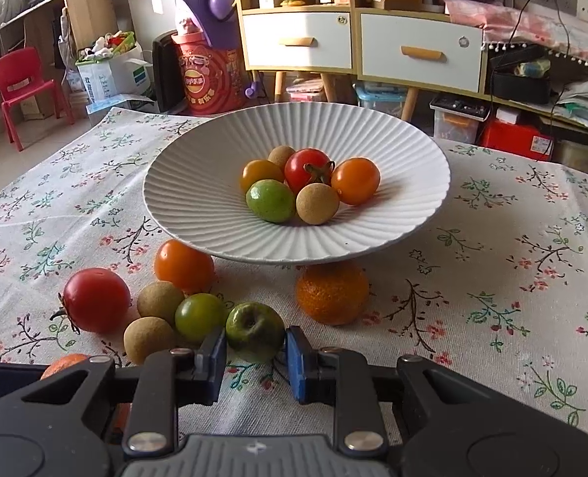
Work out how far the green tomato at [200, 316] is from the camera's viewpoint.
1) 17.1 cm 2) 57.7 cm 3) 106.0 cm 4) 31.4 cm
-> 1
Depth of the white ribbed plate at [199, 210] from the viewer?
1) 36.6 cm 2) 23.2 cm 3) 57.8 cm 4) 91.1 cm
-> 2
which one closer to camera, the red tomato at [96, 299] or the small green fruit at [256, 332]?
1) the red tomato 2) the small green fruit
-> 2
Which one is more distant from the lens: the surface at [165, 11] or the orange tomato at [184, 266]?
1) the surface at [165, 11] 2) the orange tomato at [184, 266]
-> 1
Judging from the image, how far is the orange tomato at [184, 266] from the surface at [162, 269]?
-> 1.4 cm.
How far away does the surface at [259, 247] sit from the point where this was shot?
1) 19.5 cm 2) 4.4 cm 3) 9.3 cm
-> 1
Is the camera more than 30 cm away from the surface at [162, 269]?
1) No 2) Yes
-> 1
